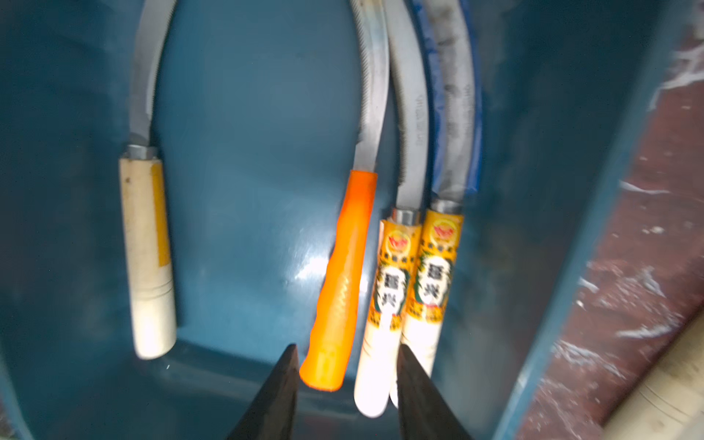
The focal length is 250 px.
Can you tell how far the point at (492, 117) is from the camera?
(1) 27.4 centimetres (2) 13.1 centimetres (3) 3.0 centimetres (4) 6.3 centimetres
2

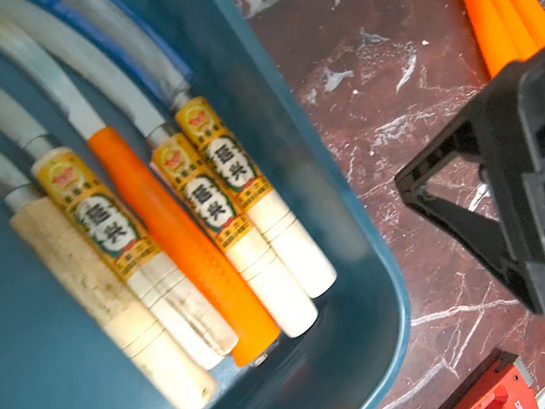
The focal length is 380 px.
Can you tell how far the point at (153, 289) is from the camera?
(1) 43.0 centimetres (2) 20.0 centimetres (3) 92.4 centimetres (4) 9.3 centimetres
2

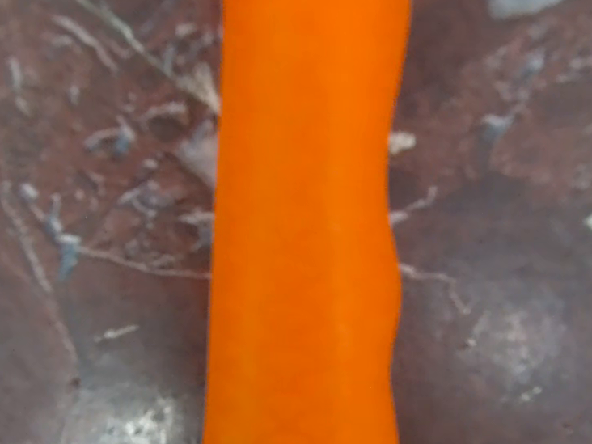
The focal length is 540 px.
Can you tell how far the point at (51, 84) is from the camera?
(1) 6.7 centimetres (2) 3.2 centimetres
1

